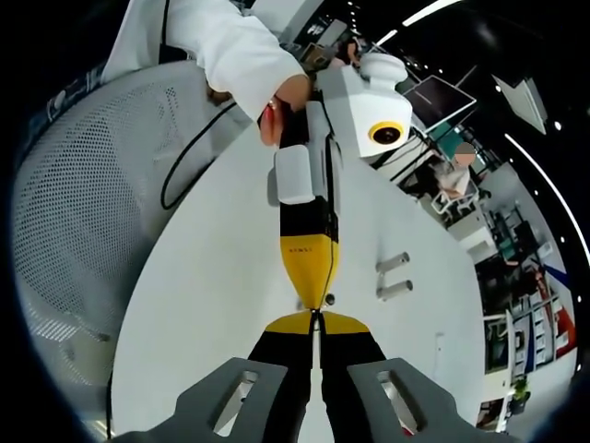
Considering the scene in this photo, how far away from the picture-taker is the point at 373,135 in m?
0.129

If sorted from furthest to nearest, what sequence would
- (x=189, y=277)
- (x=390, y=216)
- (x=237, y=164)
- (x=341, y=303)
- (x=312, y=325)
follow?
(x=390, y=216), (x=237, y=164), (x=341, y=303), (x=189, y=277), (x=312, y=325)

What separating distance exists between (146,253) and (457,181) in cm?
244.9

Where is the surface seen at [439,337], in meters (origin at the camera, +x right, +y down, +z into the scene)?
(0.328, 0.273, 0.343)

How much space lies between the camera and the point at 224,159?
0.290 metres

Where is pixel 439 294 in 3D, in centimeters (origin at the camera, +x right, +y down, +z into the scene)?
(36.2, 18.7, 42.2)

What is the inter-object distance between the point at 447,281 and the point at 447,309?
0.099 meters

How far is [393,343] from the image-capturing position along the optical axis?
0.898ft

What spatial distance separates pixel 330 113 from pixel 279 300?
0.206 metres

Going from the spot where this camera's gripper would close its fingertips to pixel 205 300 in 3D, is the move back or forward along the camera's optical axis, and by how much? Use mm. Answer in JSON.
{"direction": "forward", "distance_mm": 58}

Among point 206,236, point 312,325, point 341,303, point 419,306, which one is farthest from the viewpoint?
point 419,306

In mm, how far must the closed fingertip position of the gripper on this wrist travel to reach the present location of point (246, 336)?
110

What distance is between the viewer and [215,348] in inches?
6.36

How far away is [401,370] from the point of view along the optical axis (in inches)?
1.93

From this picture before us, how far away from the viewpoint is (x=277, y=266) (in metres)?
0.250

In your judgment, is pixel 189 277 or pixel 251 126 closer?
pixel 189 277

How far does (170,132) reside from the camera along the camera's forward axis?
18.2 cm

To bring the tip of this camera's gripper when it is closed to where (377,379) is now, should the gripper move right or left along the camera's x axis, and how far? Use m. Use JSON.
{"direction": "right", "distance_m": 0.019}

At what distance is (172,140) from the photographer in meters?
0.192

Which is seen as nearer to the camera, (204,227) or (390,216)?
(204,227)

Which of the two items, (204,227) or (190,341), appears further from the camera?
(204,227)

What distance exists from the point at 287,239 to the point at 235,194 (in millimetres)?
195

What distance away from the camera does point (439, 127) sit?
1345 mm

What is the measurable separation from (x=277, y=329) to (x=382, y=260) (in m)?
0.319

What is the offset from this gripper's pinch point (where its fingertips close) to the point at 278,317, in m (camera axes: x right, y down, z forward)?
(-0.037, 0.047, 0.091)

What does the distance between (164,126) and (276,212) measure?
0.663 feet

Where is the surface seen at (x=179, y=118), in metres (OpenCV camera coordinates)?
(-0.162, -0.137, 0.184)
